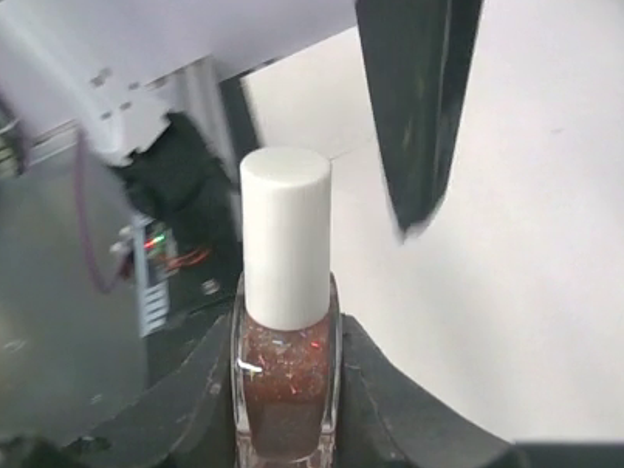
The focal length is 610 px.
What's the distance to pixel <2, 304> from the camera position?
68.8 centimeters
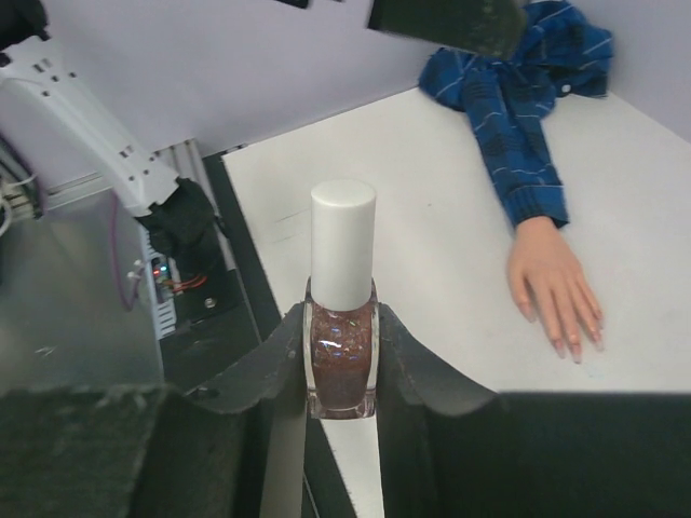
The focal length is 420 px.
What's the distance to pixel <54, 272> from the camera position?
66.7 centimeters
